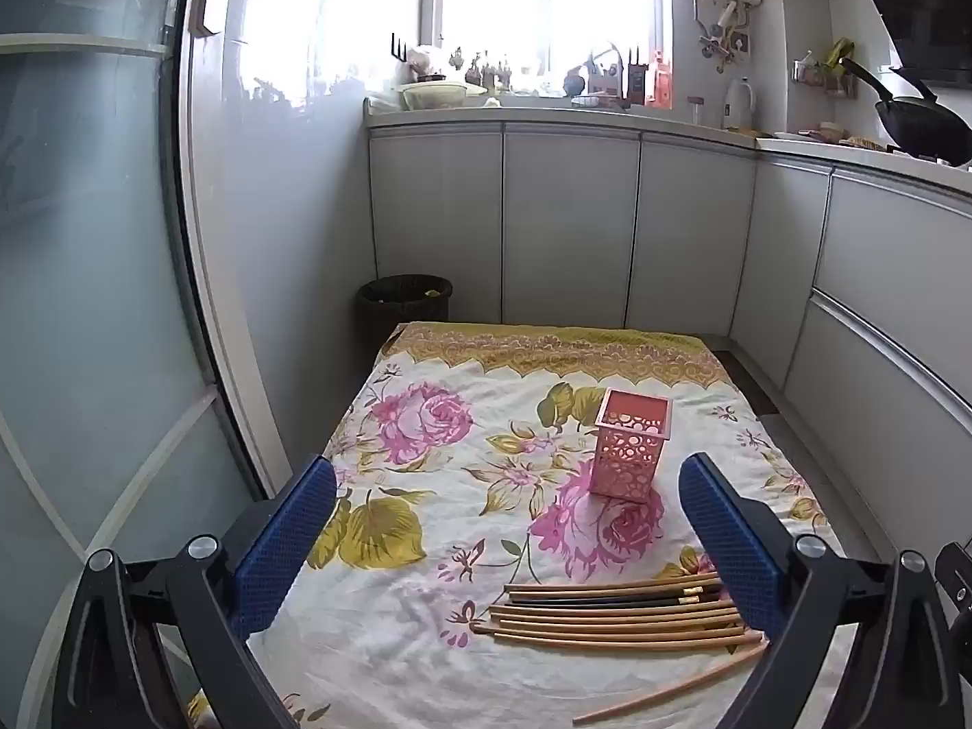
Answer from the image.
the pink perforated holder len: 11.9 centimeters.
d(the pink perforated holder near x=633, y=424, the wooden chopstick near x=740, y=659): 27.6 centimeters.
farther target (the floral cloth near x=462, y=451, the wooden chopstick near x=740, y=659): The floral cloth.
